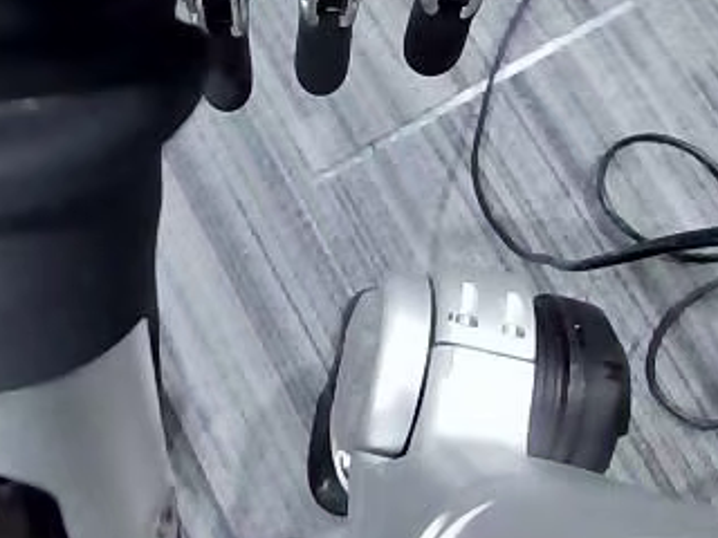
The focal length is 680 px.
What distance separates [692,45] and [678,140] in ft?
0.272

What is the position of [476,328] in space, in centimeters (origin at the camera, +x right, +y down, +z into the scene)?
(4.5, 2.2, 27.7)

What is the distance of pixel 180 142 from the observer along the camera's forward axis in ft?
2.015

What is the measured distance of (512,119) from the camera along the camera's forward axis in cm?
60.4

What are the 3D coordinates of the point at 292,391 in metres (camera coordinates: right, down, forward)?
(-0.059, 0.104, 0.603)

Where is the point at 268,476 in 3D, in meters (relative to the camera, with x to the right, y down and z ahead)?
(-0.080, 0.176, 0.602)

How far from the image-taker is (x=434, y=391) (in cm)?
26.8

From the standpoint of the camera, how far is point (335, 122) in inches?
23.94

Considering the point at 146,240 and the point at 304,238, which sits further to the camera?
the point at 304,238

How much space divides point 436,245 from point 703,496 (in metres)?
0.285

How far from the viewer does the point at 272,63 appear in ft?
2.008

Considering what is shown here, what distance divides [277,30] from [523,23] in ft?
0.735

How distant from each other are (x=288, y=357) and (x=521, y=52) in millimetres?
340

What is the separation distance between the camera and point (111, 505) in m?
0.076

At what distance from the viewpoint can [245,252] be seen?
0.609 meters

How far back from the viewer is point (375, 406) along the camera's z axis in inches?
10.69

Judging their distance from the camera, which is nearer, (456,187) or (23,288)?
(23,288)

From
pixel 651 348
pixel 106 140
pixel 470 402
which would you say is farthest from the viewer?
pixel 651 348

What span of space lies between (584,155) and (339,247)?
227mm

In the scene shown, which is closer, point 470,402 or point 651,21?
point 470,402

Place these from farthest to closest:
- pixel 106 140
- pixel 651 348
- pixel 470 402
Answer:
1. pixel 651 348
2. pixel 470 402
3. pixel 106 140

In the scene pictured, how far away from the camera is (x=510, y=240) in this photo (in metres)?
0.601

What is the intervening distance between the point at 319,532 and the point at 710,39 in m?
0.534
